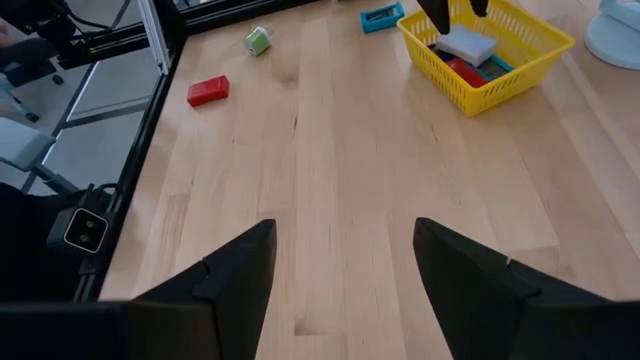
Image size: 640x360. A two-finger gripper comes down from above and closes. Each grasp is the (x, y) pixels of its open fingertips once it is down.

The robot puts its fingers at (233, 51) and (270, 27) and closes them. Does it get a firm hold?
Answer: No

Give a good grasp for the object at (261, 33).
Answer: [[238, 60], [282, 33]]

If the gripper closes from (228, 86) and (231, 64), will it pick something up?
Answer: No

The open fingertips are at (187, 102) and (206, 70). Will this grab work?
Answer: No

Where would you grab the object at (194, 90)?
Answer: [[214, 104], [229, 77]]

